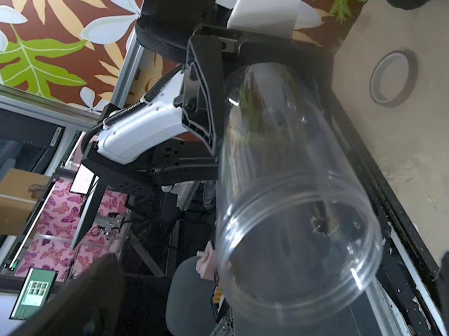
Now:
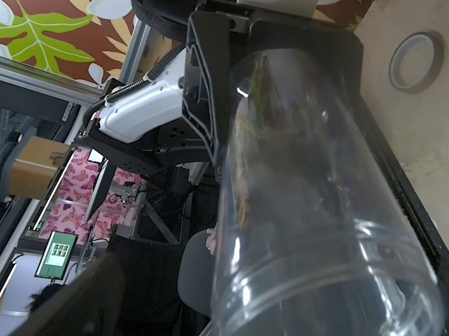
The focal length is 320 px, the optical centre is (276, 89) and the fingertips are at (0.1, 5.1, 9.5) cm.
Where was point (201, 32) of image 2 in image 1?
[199, 51]
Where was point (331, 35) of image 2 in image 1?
[305, 51]
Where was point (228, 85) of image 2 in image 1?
[222, 94]
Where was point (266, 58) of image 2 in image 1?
[252, 72]
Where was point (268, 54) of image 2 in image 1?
[254, 68]
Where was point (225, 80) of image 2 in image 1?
[220, 90]
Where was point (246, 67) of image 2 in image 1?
[236, 79]
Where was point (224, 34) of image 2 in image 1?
[218, 53]
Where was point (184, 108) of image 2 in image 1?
[184, 118]
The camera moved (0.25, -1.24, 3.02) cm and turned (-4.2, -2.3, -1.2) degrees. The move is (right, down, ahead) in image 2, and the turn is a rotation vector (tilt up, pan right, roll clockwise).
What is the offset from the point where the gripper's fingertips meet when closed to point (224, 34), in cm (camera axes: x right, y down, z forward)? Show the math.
Match in image 1: (218, 53)
Lens distortion: small
Corrected for the turn = (218, 53) rotated by (4.2, 2.3, 1.2) degrees = (232, 28)
Disparity in x = 232 - 224 = 8 px, too small to triangulate
Depth by eye ≈ 16.9 cm
Right of the camera ≈ -2.8 cm
Down from the camera ≈ -2.7 cm
From the fingertips = (right, down, depth) - fingertips = (-2.8, -2.7, 16.9) - (0.1, 5.1, 9.5) = (-2.9, -7.8, 7.4) cm
Would closing now pinch that exact spot? no
